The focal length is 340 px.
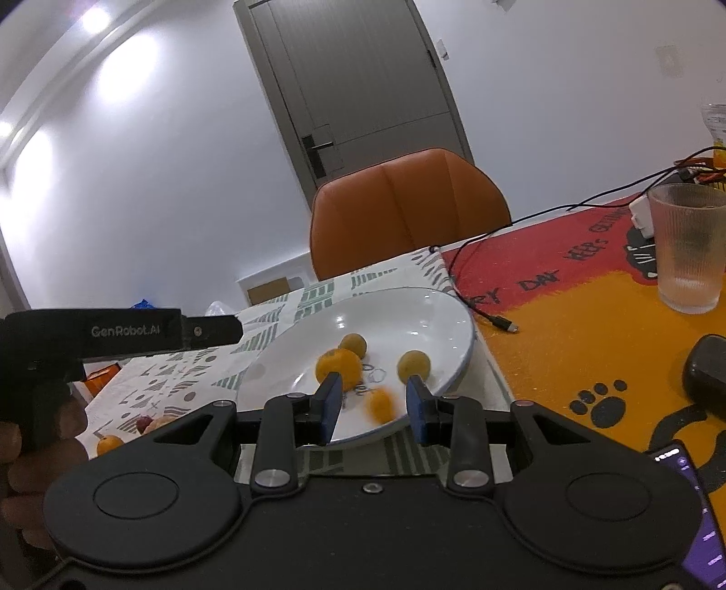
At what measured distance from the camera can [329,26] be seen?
1331mm

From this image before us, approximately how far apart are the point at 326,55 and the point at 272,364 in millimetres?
1707

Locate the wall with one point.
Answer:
[122, 68]

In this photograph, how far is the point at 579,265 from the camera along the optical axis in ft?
1.148

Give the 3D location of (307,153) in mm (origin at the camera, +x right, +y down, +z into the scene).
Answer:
(-333, -748, 1600)

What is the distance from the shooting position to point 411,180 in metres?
0.805

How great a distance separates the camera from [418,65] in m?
1.433

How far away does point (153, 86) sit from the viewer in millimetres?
1359

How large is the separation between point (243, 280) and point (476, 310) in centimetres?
168.3

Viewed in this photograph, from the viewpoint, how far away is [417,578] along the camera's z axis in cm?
3.4

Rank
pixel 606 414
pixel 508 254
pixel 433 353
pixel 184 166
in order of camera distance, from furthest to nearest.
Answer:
1. pixel 184 166
2. pixel 508 254
3. pixel 433 353
4. pixel 606 414

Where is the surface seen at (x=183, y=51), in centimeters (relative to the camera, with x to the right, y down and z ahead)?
(-107.7, -140.7, 130.3)

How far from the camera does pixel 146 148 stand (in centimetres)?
150.3

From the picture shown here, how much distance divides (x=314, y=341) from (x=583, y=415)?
26.2 centimetres

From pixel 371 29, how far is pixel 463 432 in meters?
1.919

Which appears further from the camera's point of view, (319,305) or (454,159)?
(454,159)

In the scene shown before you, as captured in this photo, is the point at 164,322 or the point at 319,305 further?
the point at 319,305

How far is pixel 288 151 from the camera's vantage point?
159.0 cm
